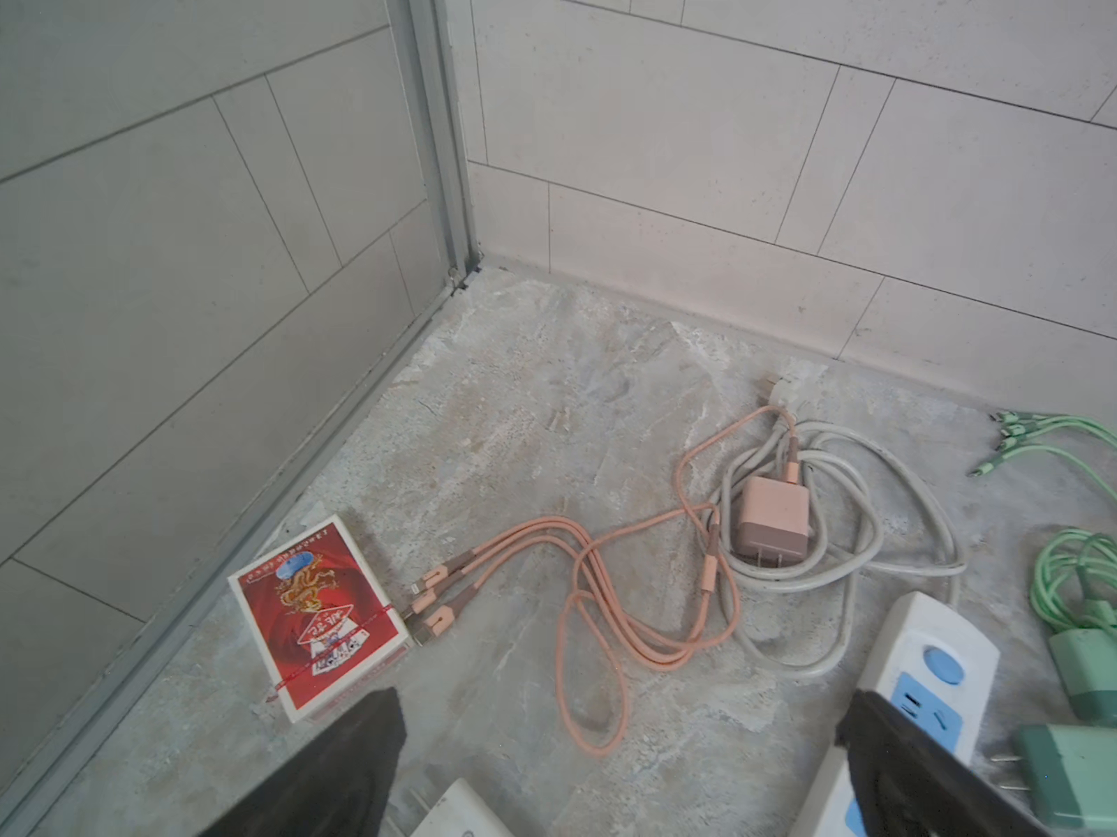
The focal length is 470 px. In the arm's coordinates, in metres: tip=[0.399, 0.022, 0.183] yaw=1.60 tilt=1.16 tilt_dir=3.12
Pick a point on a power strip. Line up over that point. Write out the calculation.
Power strip: pixel (930, 660)
Where the gripper would land: (585, 789)
Offset right in the picture ≈ 0.180 m
Offset up in the picture ≈ 0.051 m
Picture right, in the arm's axes = (cos(yaw), sin(yaw)) = (cos(1.60), sin(1.60)) = (-0.029, 1.000)
Picture up, in the arm's axes = (-sin(yaw), cos(yaw)) = (-1.000, -0.029)
Move = offset right × picture right + offset up × picture up = 0.180 × (-0.029, 1.000) + 0.051 × (-1.000, -0.029) = (-0.056, 0.179) m
Target = tip + move = (0.399, 0.022) + (-0.056, 0.179) = (0.343, 0.201) m
Distance to move = √((-0.056)² + 0.179²) = 0.188 m
Lined up before the move (within 0.02 m)? 0.188 ≥ 0.02, so no
